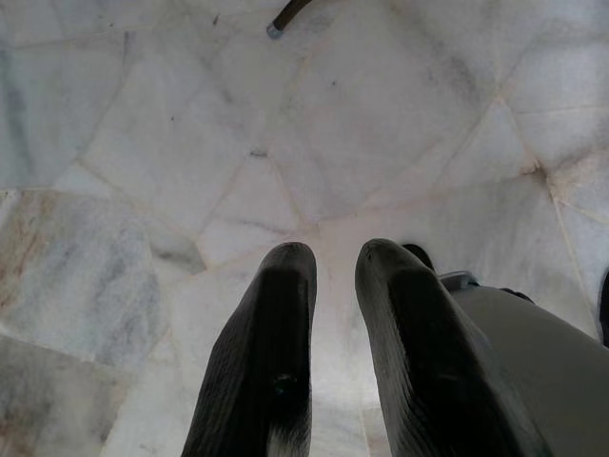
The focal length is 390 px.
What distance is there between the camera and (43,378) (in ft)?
2.628

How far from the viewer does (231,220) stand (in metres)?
0.723

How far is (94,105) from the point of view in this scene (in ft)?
2.677

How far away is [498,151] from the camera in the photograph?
62.7cm

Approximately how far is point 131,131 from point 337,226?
464 millimetres

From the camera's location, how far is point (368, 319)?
3.53 inches

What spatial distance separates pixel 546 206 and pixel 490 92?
0.205 m

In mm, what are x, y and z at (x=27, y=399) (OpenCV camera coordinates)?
(-585, 357, 808)

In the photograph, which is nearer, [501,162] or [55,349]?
[501,162]

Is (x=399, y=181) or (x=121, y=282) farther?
(x=121, y=282)

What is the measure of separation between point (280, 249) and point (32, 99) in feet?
3.336

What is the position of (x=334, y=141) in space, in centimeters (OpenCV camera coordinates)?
(4.8, -15.3, 68.6)

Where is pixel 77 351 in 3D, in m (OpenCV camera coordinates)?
(-0.468, 0.251, 0.785)

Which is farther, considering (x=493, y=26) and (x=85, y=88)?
(x=85, y=88)

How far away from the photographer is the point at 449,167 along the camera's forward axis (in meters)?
0.641

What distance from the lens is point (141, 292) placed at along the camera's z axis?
759 millimetres

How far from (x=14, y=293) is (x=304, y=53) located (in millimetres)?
781

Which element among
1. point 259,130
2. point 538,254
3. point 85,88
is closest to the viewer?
point 538,254

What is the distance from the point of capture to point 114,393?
2.503 feet

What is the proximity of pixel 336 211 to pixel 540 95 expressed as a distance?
0.377 metres

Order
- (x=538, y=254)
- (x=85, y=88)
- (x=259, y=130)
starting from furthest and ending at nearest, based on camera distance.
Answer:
(x=85, y=88)
(x=259, y=130)
(x=538, y=254)

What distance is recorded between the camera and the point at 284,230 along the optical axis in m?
0.699

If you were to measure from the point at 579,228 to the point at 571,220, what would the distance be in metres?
0.018
